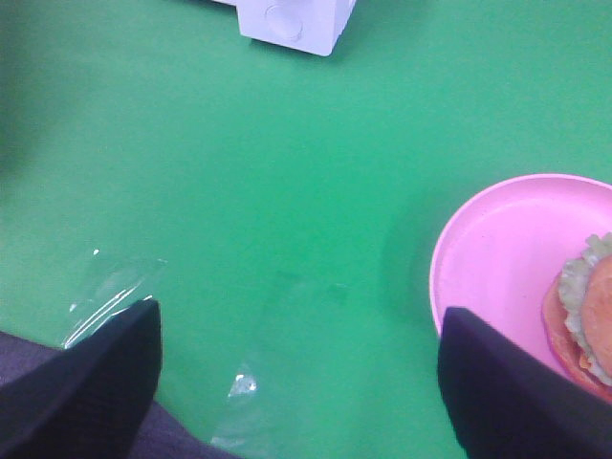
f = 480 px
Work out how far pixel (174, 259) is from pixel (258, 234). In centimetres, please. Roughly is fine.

7

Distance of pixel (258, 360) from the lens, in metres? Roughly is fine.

0.35

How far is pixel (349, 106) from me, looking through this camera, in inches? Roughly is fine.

17

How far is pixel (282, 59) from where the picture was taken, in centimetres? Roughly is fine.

46

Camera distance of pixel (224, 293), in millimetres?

366

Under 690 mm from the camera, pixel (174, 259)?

yep

